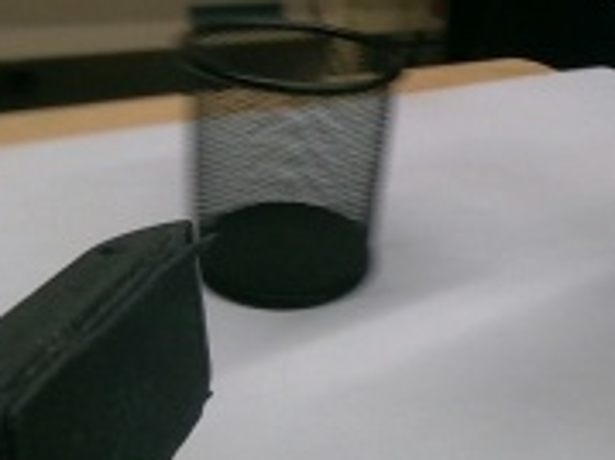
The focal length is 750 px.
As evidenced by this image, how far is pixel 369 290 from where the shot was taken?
331 millimetres

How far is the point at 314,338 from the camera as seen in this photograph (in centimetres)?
30.2

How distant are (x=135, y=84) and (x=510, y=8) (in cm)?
106.9

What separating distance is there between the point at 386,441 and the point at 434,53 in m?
1.759

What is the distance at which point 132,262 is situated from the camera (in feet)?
0.285

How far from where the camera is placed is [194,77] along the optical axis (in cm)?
28.2

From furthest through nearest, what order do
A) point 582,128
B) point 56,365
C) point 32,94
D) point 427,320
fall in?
point 32,94
point 582,128
point 427,320
point 56,365

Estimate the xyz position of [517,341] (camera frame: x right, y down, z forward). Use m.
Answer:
(0.088, 0.047, 0.302)

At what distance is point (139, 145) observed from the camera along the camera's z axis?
0.452m

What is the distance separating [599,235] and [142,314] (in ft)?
1.136

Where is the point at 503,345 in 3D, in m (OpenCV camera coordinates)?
(0.081, 0.047, 0.299)

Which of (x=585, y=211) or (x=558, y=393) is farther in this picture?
(x=585, y=211)

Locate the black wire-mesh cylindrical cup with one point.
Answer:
(286, 163)

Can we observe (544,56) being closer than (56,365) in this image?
No

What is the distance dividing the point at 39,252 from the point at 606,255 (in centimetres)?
26.6

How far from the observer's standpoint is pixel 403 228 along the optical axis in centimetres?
38.1

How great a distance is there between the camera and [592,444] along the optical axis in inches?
9.88

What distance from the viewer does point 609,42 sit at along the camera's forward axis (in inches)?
59.17
